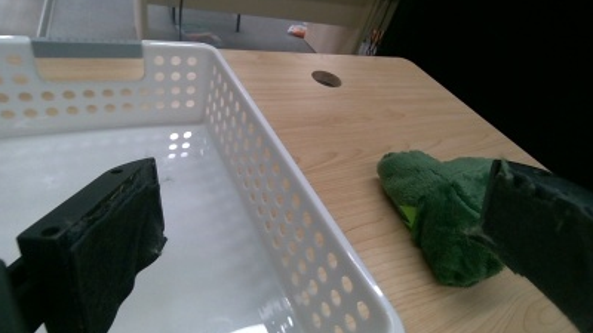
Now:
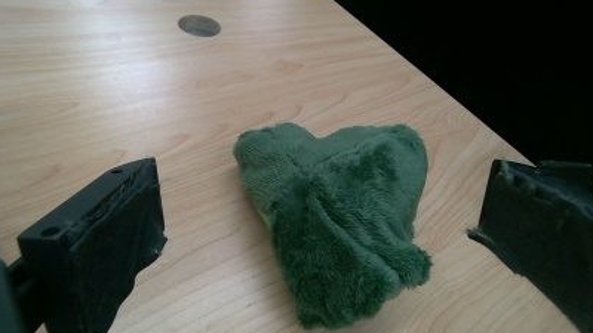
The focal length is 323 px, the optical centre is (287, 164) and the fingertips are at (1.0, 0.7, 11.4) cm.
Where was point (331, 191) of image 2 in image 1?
[466, 191]
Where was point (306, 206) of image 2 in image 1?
[448, 199]
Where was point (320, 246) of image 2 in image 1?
[462, 223]
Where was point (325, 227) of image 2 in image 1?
[466, 211]
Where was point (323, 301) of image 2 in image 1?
[462, 260]
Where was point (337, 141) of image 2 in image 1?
[461, 163]
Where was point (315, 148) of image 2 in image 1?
[447, 166]
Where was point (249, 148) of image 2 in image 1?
[396, 163]
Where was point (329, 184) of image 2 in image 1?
[465, 186]
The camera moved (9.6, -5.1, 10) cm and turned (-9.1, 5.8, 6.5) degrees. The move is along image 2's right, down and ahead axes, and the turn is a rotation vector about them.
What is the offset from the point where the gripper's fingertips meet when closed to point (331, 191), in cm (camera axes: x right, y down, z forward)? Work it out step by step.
In image 1: (466, 191)
Lens distortion: small
With the camera's turn undone = (466, 191) rotated by (9.1, -5.8, -6.5) degrees = (425, 122)
Disparity in x = 425 − 331 = 94 px
Pixels from centre = 425 − 287 = 138 px
Depth = (focal length × move right − pixels from centre × move ahead) ÷ disparity = (323 × 9.6 − 138 × 10) ÷ 94 = (3100.8 − 1380) ÷ 94 = 1720.8 ÷ 94 = 18.3 cm
Right of the camera = (x − centre x) × depth ÷ focal length = (331 − 287) × 18.3 ÷ 323 = 2.5 cm
Down from the camera = (y − centre y) × depth ÷ focal length = (191 − 164) × 18.3 ÷ 323 = 1.5 cm
From the fingertips = (right, down, depth) − fingertips = (2.5, 1.5, 18.3) − (1.0, 0.7, 11.4) = (1.5, 0.8, 6.9) cm
Between the fingers? no
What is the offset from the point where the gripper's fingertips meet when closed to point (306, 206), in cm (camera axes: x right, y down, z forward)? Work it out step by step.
In image 1: (448, 199)
Lens distortion: small
With the camera's turn undone = (448, 199) rotated by (9.1, -5.8, -6.5) degrees = (409, 131)
Disparity in x = 409 − 306 = 103 px
Pixels from centre = 409 − 287 = 122 px
Depth = (focal length × move right − pixels from centre × move ahead) ÷ disparity = (323 × 9.6 − 122 × 10) ÷ 103 = (3100.8 − 1220) ÷ 103 = 1880.8 ÷ 103 = 18.3 cm
Right of the camera = (x − centre x) × depth ÷ focal length = (306 − 287) × 18.3 ÷ 323 = 1.1 cm
Down from the camera = (y − centre y) × depth ÷ focal length = (206 − 164) × 18.3 ÷ 323 = 2.4 cm
From the fingertips = (right, down, depth) − fingertips = (1.1, 2.4, 18.3) − (1.0, 0.7, 11.4) = (0.1, 1.7, 6.9) cm
Between the fingers? no
